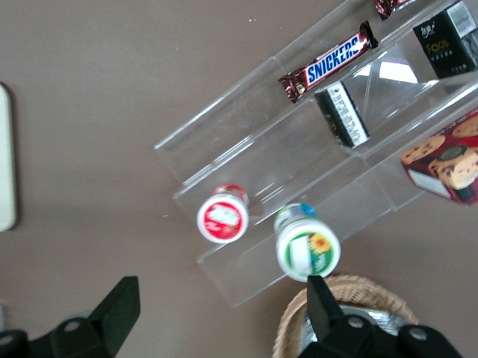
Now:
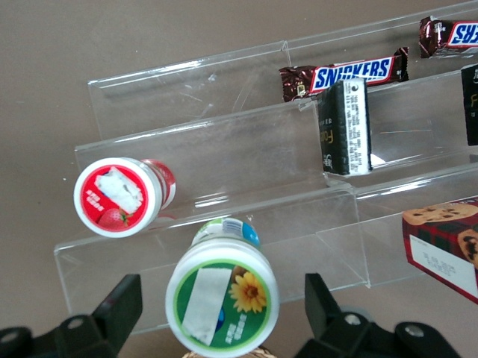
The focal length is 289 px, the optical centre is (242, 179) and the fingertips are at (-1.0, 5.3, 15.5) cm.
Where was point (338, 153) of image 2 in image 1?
[342, 134]
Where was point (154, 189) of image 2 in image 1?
[242, 206]
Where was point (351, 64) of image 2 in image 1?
[329, 53]
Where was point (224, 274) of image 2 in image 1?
[303, 240]
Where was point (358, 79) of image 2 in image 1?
[336, 82]
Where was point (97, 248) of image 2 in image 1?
[223, 250]
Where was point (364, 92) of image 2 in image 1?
[344, 89]
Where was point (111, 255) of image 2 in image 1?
[232, 251]
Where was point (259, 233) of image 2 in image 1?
[313, 204]
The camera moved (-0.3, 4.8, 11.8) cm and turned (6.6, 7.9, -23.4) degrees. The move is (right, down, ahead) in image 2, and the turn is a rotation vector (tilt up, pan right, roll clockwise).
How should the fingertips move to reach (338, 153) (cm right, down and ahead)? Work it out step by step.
Same point in image 1: (342, 134)
Lens distortion: small
With the camera's turn undone = (342, 134) rotated by (-6.6, -7.9, 23.4) degrees = (302, 201)
Disparity in y = 201 − 153 = 48 px
Pixels from centre = 201 − 179 = 22 px
Depth = (focal length × move down − pixels from centre × move ahead) / disparity = (289 × 4.8 − 22 × 11.8) / 48 = (1387.2 − 259.6) / 48 = 1127.6 / 48 = 23.5 cm
Right of the camera = (x − centre x) × depth / focal length = (338 − 242) × 23.5 / 289 = 7.8 cm
Down from the camera = (y − centre y) × depth / focal length = (153 − 179) × 23.5 / 289 = -2.1 cm
From the fingertips = (right, down, depth) − fingertips = (7.8, -2.1, 23.5) − (-1.0, 5.3, 15.5) = (8.8, -7.4, 8.0) cm
If I closed now, would that point be between the fingertips? no
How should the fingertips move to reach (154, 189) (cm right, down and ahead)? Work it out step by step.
Same point in image 1: (242, 206)
Lens distortion: small
With the camera's turn undone = (242, 206) rotated by (-6.6, -7.9, 23.4) degrees = (185, 229)
Disparity in y = 229 − 189 = 40 px
Pixels from centre = 229 − 179 = 50 px
Depth = (focal length × move down − pixels from centre × move ahead) / disparity = (289 × 4.8 − 50 × 11.8) / 40 = (1387.2 − 590) / 40 = 797.2 / 40 = 19.9 cm
Right of the camera = (x − centre x) × depth / focal length = (154 − 242) × 19.9 / 289 = -6.1 cm
Down from the camera = (y − centre y) × depth / focal length = (189 − 179) × 19.9 / 289 = 0.7 cm
From the fingertips = (right, down, depth) − fingertips = (-6.1, 0.7, 19.9) − (-1.0, 5.3, 15.5) = (-5.1, -4.6, 4.4) cm
If I closed now, would that point be between the fingertips? no
